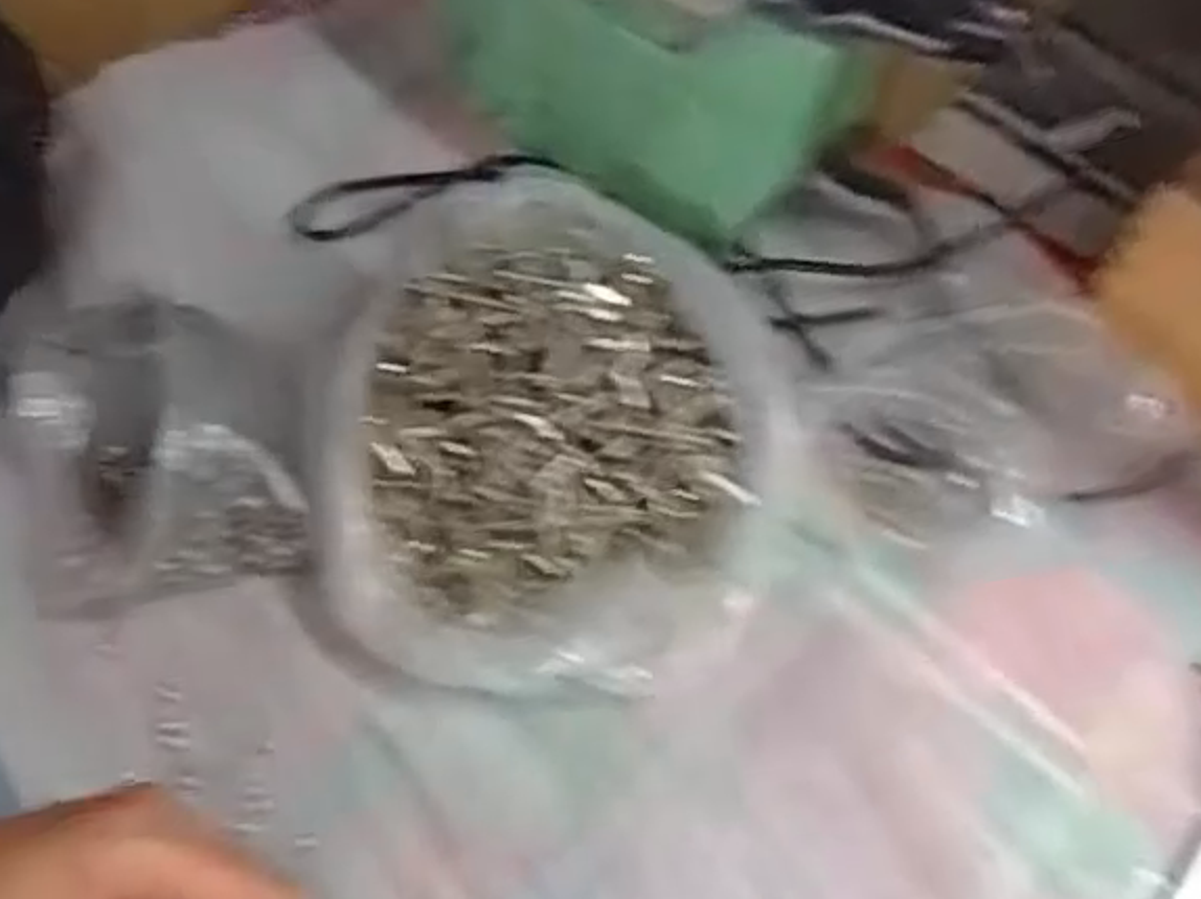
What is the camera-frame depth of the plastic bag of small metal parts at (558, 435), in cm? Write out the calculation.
Edge pixels: (551, 170), (551, 700)
Real span across the line of sight: about 19.7 cm
Span in pixels = 700 - 170 = 530 px
Focal length: about 1220 px
Distance = focal length * real span / span in pixels = 1220 * 19.7 / 530 = 45.3 cm
